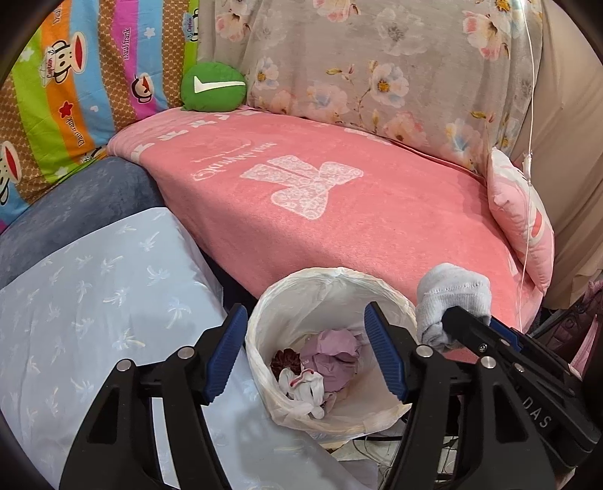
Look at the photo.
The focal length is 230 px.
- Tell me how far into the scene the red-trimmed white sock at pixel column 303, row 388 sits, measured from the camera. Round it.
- 37 cm
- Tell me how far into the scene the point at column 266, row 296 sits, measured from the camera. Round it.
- 31 cm
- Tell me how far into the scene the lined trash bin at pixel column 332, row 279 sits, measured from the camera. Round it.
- 36 cm
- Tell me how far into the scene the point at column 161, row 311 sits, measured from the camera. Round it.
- 28 cm
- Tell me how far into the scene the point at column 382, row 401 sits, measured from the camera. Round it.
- 27 cm
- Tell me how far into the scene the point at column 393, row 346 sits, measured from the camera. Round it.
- 8 cm
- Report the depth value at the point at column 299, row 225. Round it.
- 39 cm
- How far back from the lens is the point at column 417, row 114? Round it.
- 68 cm
